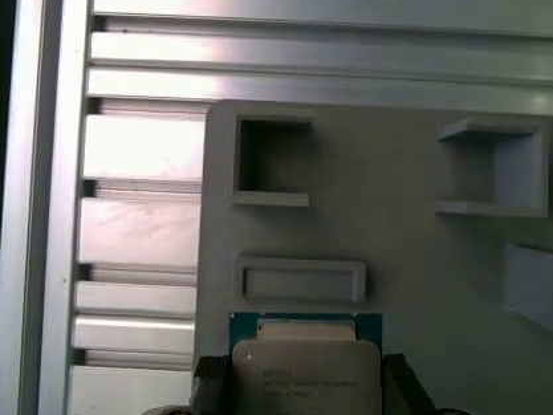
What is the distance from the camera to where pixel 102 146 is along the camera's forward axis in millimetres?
250

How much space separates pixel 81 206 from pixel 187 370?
9.3 centimetres

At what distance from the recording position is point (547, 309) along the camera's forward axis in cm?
21.3

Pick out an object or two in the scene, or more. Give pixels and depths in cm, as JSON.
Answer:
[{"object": "cpu", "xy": [308, 403], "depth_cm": 15.1}]

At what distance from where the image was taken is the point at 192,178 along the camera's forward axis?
0.251m

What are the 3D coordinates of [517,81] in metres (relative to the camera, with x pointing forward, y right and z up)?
(0.250, 0.117, 0.061)

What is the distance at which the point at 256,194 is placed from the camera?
0.206m

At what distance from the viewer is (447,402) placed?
0.813 ft

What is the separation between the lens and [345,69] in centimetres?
25.0

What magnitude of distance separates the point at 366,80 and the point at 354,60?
1.1 centimetres

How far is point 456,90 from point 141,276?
17.5 centimetres

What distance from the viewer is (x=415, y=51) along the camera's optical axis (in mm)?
250

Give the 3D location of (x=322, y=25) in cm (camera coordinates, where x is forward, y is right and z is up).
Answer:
(24.9, 2.2, 8.8)

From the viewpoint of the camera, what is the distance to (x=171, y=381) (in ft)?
0.832

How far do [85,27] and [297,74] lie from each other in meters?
0.105
